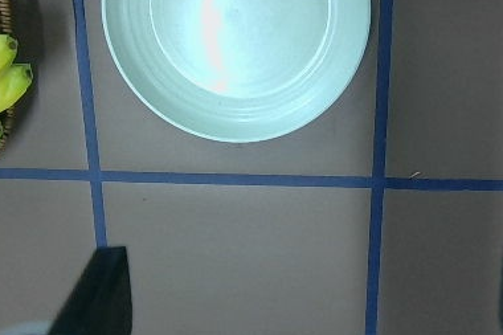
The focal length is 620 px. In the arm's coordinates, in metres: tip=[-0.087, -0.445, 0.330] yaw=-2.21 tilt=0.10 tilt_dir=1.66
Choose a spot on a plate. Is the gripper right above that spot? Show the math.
Plate: at (237, 1)
Spot straight below the gripper: (326, 42)
Offset right in the image ≈ -0.068 m
Offset up in the image ≈ 0.031 m
Image right, in the arm's axes = (cos(yaw), sin(yaw)) = (cos(-2.21), sin(-2.21)) = (-0.597, -0.803)
Image up, in the arm's axes = (-sin(yaw), cos(yaw)) = (0.803, -0.597)
Move = offset right × image right + offset up × image up = -0.068 × (-0.597, -0.803) + 0.031 × (0.803, -0.597) = (0.065, 0.036) m
Goal = tip + move = (-0.087, -0.445) + (0.065, 0.036) = (-0.022, -0.409) m
Distance to move = √(0.065² + 0.036²) = 0.074 m
Lined up (within 0.02 m)? 0.074 ≥ 0.02, so no
